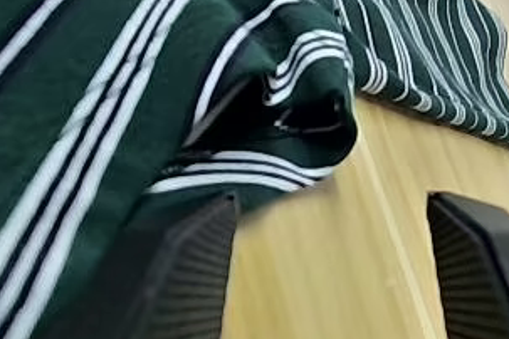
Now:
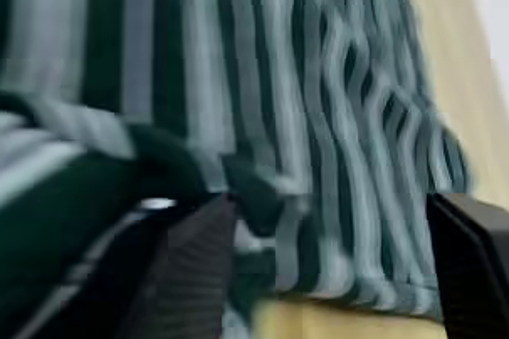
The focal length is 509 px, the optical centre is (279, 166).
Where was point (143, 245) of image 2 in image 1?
on the gripper
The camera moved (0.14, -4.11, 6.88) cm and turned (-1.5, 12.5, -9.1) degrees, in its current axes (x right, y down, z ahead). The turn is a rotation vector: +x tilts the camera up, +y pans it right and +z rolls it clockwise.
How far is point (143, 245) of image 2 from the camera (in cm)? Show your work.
Match in image 1: it moves with the camera, so can't triangulate
Depth ≈ 7.1 cm
